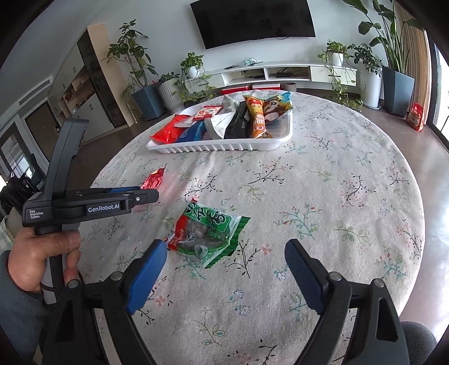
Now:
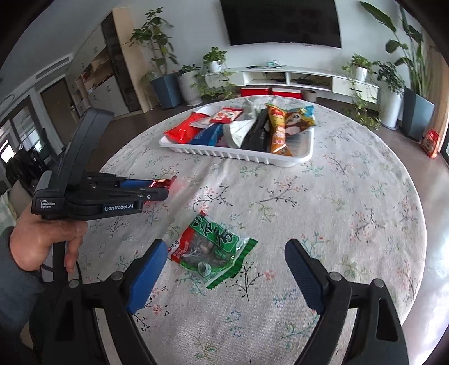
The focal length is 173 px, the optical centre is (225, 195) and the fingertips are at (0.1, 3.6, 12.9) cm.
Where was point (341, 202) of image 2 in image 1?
[328, 174]
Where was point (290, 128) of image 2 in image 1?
[269, 115]
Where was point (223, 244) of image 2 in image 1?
[216, 225]
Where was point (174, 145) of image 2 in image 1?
[161, 147]
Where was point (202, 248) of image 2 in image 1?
[197, 233]
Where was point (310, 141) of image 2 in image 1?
[289, 122]
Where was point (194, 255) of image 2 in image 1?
[190, 241]
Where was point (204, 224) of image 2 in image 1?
[196, 210]
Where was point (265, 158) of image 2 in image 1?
[247, 144]
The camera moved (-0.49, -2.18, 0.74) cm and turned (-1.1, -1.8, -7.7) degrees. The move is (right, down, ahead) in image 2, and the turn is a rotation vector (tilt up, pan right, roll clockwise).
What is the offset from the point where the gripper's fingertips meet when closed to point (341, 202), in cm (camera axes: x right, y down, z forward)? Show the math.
In image 1: (328, 174)
Lens distortion: too large to triangulate
Depth ≈ 18.0 cm
Right of the camera ≈ 14.6 cm
Down from the camera ≈ 0.9 cm
From the fingertips = (right, down, depth) − fingertips = (14.6, 0.9, 18.0) − (0.1, 3.6, 12.9) = (14.5, -2.7, 5.1) cm
Between the fingers? no
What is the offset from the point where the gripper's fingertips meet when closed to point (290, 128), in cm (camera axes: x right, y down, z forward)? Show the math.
In image 1: (269, 115)
Lens distortion: too large to triangulate
Depth ≈ 26.0 cm
Right of the camera ≈ 11.0 cm
Down from the camera ≈ -11.2 cm
From the fingertips = (right, down, depth) − fingertips = (11.0, -11.2, 26.0) − (0.1, 3.6, 12.9) = (10.9, -14.8, 13.1) cm
Between the fingers? no
